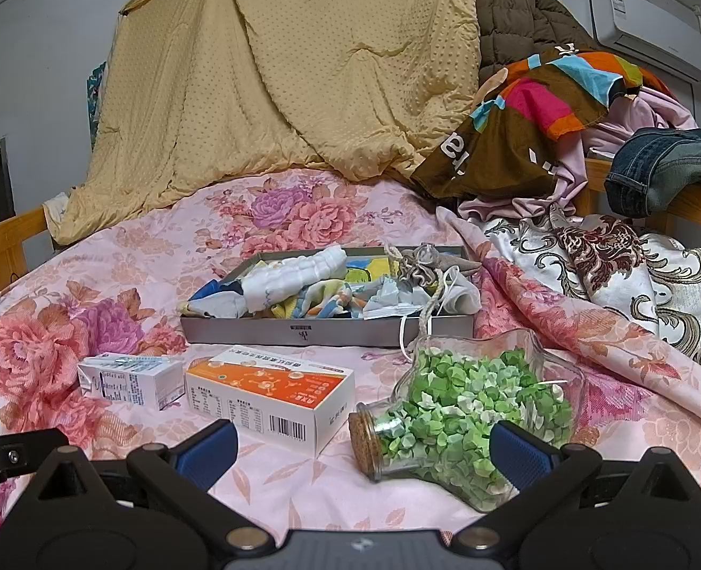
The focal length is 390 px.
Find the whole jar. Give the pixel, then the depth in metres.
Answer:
[471, 411], 0.248 metres

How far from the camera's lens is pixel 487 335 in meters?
0.388

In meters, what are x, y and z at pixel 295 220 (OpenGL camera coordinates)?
(-0.113, 0.134, -0.808)

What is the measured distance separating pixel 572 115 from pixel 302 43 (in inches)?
32.59

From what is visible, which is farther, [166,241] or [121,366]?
[166,241]

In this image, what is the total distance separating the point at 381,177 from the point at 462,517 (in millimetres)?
791

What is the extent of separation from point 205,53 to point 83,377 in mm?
1027

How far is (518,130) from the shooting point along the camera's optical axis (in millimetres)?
640

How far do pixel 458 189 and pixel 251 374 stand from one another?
61.7 centimetres

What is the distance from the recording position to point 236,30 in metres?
1.028

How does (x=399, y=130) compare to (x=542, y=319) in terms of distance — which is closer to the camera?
(x=542, y=319)

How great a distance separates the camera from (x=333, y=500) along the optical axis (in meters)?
0.227

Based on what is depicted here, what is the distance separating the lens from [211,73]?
0.980 metres

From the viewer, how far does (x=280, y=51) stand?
1024mm

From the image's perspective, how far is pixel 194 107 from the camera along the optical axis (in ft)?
3.127

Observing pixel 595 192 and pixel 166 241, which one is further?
pixel 166 241

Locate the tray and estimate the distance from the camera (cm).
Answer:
(327, 331), 41.9 cm

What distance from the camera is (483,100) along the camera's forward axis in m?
0.792

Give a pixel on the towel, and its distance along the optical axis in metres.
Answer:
(295, 275), 0.418 metres

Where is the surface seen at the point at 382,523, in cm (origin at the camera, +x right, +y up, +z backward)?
(1.9, -14.7, -21.2)
